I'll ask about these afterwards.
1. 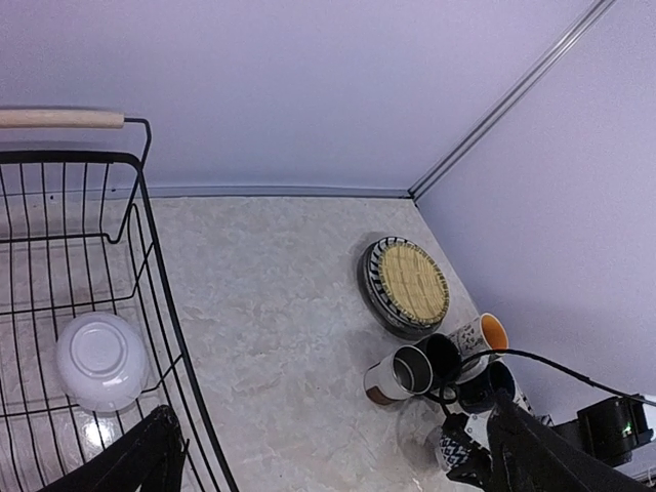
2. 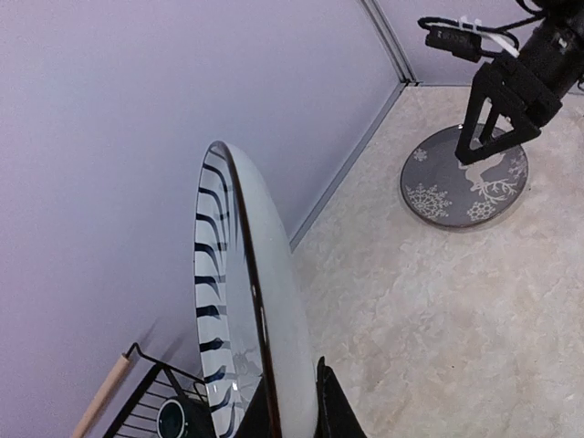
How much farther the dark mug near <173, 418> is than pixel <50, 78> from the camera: 2 inches.
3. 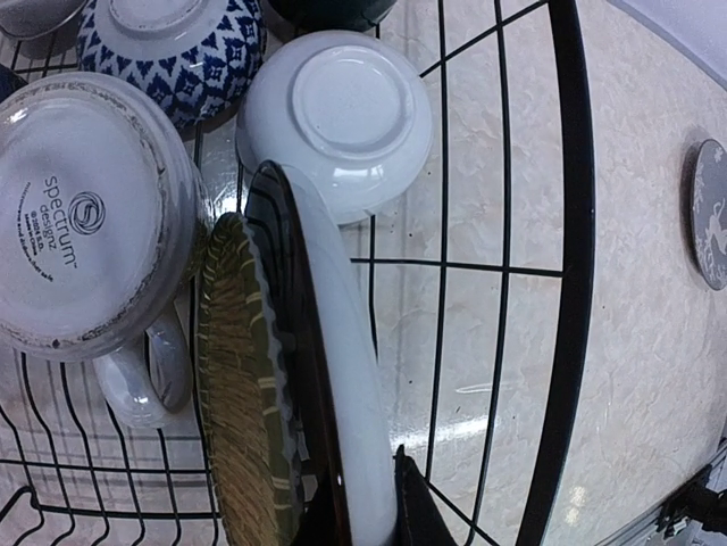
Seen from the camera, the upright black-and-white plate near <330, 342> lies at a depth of 3 inches.
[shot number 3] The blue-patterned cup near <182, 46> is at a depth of 6 inches.
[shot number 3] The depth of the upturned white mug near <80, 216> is 4 inches.
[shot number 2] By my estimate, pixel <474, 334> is 13 inches from the camera.
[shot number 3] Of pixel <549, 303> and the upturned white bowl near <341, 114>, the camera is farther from pixel <549, 303>.
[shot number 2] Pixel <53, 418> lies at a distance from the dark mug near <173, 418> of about 11 inches.
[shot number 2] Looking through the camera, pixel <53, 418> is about 15 inches away.
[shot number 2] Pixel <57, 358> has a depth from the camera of 15 inches.
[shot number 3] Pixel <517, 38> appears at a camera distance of 12 inches.
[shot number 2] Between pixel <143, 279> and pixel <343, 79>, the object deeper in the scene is pixel <343, 79>.
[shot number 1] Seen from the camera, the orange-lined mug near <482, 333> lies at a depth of 23 inches.
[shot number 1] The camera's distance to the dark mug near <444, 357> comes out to 23 inches.
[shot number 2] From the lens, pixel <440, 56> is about 25 inches away.
